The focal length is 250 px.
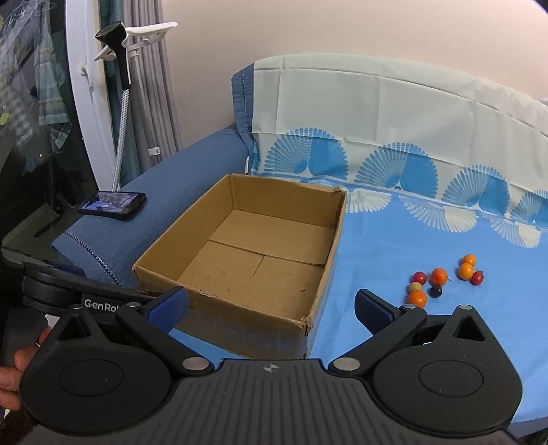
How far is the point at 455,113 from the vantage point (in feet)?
1.827

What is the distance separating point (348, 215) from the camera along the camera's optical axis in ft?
2.163

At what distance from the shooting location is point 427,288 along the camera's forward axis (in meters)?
0.445

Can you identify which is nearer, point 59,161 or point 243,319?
point 243,319

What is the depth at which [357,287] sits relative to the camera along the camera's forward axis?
1.547ft

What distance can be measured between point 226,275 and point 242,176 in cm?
24.2

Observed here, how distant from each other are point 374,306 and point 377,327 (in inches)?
0.40

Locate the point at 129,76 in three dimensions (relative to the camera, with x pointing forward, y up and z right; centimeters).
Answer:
(67.7, 53.3, -49.5)

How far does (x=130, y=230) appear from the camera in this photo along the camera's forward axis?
0.412 metres

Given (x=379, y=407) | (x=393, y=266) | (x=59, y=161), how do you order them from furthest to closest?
1. (x=59, y=161)
2. (x=393, y=266)
3. (x=379, y=407)

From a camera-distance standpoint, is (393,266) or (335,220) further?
(335,220)

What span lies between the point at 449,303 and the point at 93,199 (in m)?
0.761

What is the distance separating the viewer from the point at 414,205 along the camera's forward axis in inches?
26.46

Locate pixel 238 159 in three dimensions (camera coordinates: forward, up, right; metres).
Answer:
(0.752, 0.211, -0.100)

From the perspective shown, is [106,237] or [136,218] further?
[136,218]

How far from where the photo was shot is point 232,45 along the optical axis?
812 millimetres

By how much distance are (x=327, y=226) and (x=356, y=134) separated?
1.055 ft

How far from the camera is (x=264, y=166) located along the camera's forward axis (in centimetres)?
82.2

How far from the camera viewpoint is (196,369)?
54 millimetres

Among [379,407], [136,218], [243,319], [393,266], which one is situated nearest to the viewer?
[379,407]

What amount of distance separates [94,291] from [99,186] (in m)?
1.192

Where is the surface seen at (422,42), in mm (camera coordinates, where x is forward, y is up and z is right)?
(573, 628, 504)

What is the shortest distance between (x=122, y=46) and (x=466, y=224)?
120.7cm
